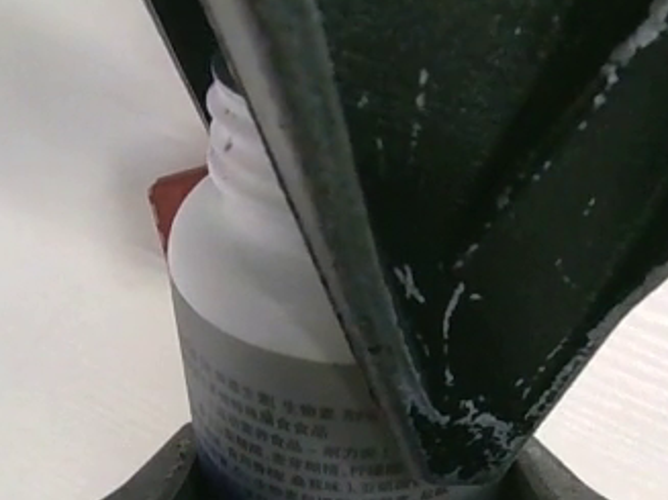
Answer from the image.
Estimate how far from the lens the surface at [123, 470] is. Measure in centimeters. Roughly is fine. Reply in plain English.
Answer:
Along the camera's viewing axis, the surface at [123, 470] is 32 centimeters out.
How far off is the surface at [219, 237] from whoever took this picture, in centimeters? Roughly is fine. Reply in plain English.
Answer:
The surface at [219, 237] has a depth from the camera of 10 centimeters.
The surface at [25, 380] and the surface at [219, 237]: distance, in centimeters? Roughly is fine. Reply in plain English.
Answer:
Taking depth into account, the surface at [25, 380] and the surface at [219, 237] are 26 centimeters apart.
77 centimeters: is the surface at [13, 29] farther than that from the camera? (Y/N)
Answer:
N
